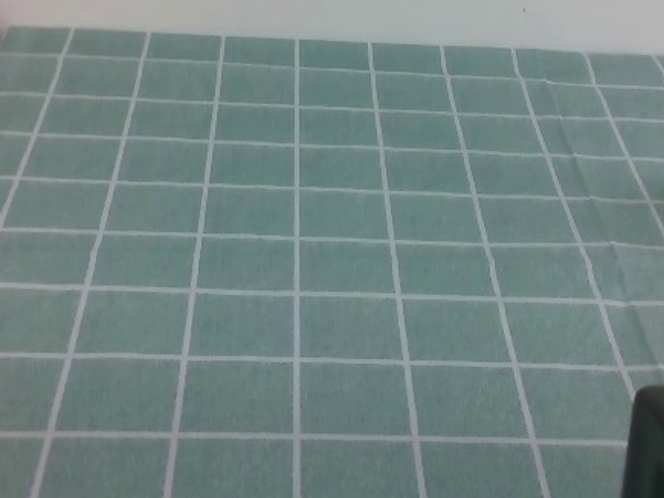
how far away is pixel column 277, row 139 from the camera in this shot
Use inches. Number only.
21.0

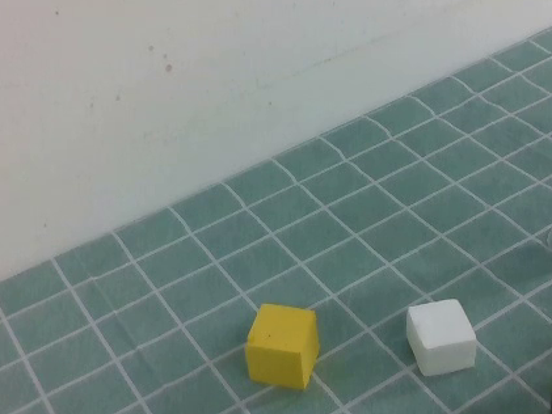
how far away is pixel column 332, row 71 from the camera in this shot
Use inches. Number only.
27.3

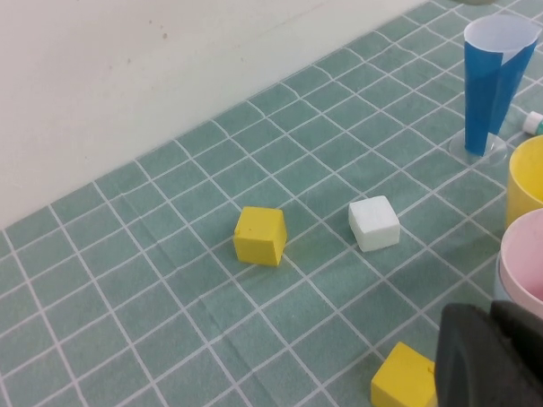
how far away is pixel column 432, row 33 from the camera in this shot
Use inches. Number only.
27.9

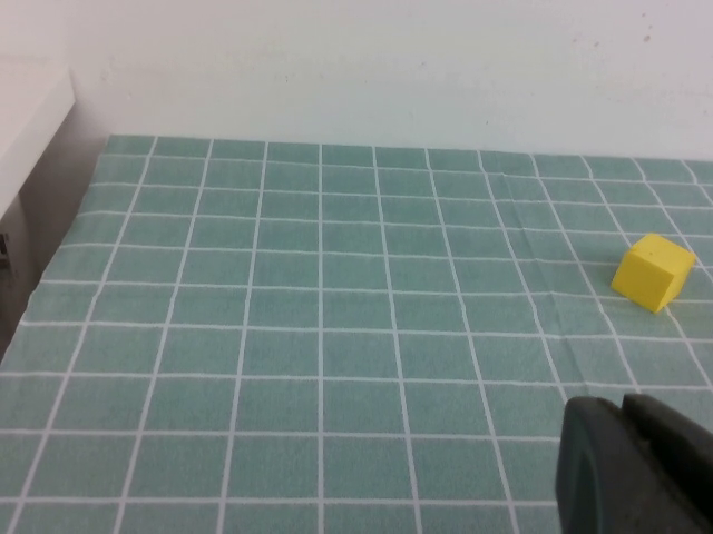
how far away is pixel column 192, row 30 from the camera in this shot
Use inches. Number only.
22.1

